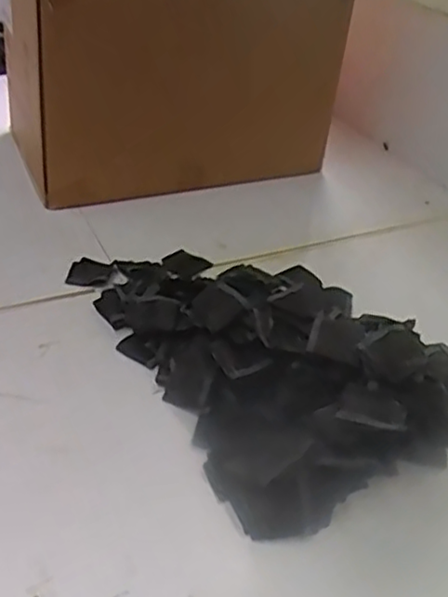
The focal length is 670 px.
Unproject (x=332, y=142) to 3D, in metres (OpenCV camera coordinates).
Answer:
(0.190, -0.273, 1.165)

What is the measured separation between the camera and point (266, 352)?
2.126 feet

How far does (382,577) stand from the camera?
1.764ft

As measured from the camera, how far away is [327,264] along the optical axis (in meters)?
0.872

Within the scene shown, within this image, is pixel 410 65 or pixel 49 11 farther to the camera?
pixel 410 65

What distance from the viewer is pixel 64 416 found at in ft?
2.085

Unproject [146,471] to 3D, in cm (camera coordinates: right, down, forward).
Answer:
(-6.7, 14.9, 59.1)

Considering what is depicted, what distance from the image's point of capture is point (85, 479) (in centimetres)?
57.7

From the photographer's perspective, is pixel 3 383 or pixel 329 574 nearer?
pixel 329 574

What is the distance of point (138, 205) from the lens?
1.022 meters

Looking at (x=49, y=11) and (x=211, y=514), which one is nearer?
(x=211, y=514)

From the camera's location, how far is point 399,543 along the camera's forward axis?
56.5 cm

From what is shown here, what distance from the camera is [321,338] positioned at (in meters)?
0.636

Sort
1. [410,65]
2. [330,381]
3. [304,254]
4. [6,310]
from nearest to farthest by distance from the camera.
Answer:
[330,381] → [6,310] → [304,254] → [410,65]

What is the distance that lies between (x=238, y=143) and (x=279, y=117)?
0.073 m

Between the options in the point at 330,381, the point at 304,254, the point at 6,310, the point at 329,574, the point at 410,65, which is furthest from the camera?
the point at 410,65

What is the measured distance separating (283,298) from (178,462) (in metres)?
0.192

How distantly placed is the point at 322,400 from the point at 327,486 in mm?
77

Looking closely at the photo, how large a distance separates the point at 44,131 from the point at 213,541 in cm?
58.2

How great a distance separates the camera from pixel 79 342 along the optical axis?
71.7 centimetres

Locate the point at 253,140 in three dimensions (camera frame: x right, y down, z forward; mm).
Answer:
(45, -240, 1006)

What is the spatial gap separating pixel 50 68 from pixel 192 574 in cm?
61.9

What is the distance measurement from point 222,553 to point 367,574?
0.112 m
